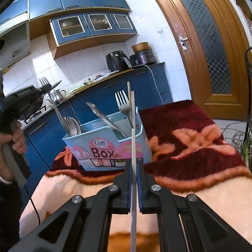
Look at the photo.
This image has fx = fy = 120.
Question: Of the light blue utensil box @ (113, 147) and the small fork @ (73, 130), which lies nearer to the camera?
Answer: The closer one is the light blue utensil box.

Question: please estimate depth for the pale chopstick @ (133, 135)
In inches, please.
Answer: Maybe 5.8 in.

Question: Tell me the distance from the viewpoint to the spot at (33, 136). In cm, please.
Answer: Looks like 60.9 cm.

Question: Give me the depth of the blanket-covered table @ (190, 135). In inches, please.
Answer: Its depth is about 10.0 in.

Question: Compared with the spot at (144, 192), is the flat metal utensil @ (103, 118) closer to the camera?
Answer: No.

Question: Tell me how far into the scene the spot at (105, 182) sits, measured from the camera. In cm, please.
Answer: 22.9 cm from the camera.

